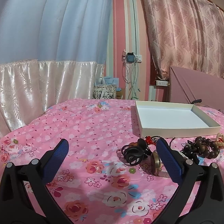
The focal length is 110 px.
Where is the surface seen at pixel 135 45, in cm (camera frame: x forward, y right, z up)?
(103.8, 27.6, 76.3)

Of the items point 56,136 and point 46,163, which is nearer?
point 46,163

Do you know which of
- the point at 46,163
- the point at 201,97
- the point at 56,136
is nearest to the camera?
the point at 46,163

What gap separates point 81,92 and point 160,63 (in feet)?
3.033

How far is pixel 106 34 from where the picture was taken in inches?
39.32

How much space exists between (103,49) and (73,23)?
71.7cm

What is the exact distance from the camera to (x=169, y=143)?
242 millimetres

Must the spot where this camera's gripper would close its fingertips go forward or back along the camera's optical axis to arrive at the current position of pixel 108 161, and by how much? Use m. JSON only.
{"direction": "forward", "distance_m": 0.072}

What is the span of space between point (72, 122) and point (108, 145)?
157mm

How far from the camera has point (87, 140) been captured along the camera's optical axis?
0.266m

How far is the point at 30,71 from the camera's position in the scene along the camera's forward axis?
279 millimetres

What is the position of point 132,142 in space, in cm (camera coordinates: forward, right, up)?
(25.0, 4.9, -7.5)

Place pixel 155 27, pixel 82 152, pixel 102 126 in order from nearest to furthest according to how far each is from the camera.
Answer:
1. pixel 82 152
2. pixel 102 126
3. pixel 155 27

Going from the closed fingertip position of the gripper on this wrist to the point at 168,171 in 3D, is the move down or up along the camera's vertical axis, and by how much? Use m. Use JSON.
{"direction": "down", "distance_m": 0.020}

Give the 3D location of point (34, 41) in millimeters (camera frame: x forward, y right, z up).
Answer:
(257, -294, 266)

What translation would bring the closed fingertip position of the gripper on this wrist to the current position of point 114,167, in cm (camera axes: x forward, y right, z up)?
(5.7, 0.5, -7.5)

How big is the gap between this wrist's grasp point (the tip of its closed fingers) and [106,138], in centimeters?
15.4

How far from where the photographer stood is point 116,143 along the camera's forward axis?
258 mm

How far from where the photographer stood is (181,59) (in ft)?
3.224

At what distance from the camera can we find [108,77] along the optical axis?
1178 millimetres

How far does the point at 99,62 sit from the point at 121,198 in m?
1.259

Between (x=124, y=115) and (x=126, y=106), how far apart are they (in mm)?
105

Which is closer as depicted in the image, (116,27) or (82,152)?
(82,152)

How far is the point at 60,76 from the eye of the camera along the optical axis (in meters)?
0.515

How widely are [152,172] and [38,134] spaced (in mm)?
296

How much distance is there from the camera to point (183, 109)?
45.1 cm
